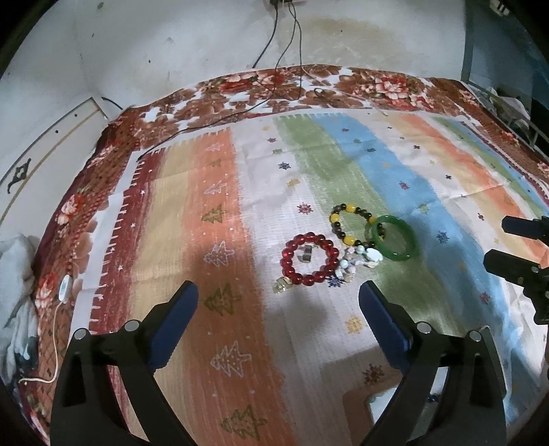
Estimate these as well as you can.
Which is the more distant of pixel (183, 113) and pixel (211, 313)? Tell me briefly.
Out of pixel (183, 113) and pixel (211, 313), the one further from the camera is pixel (183, 113).

camera to pixel (234, 151) distance pls
Tell me briefly.
Seen from the camera, pixel (234, 151) lies at a depth of 43.1 cm.

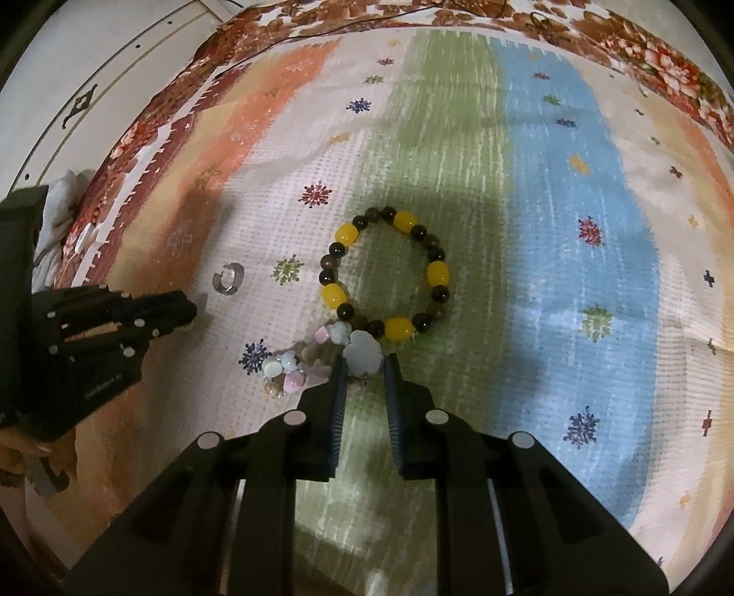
Which is the more distant of pixel (210, 360) and pixel (525, 367)? Tell me briefly.
Out of pixel (210, 360) and pixel (525, 367), the one further from the camera is pixel (210, 360).

camera to pixel (502, 135) distance pls
Tell me briefly.
Seen from the camera, pixel (502, 135) lies at a depth of 17.6 cm.

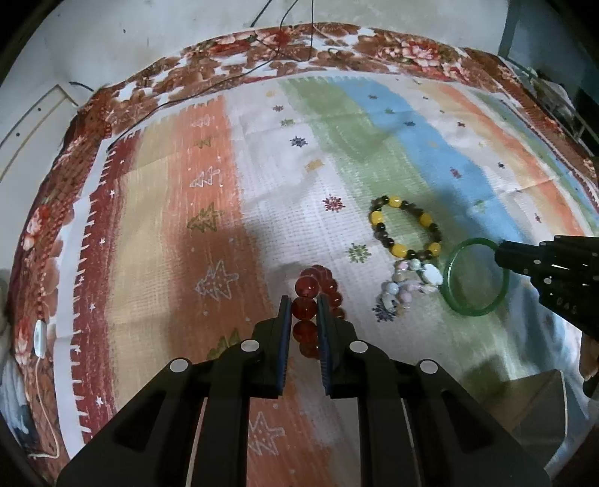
Which is the more distant of pixel (149, 168) and pixel (301, 88)? Tell me briefly.
Out of pixel (149, 168) and pixel (301, 88), the one further from the camera is pixel (301, 88).

camera to pixel (327, 345) distance pls
Tell me briefly.
Seen from the camera, pixel (327, 345) lies at a depth of 7.6 cm.

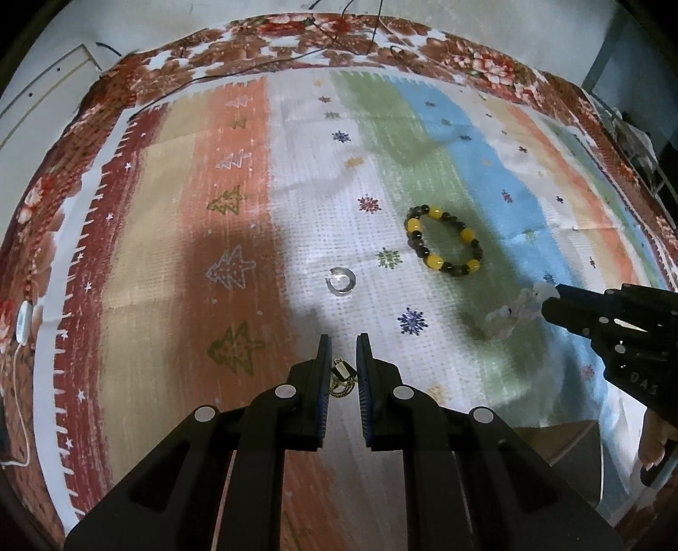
Which is the more distant of pixel (231, 101) and pixel (128, 338)? Tell me briefly.
Out of pixel (231, 101) and pixel (128, 338), the one further from the camera is pixel (231, 101).

camera to pixel (421, 331) distance pls
Tell me briefly.
Seen from the camera, pixel (421, 331) lies at a depth of 19.0 cm.

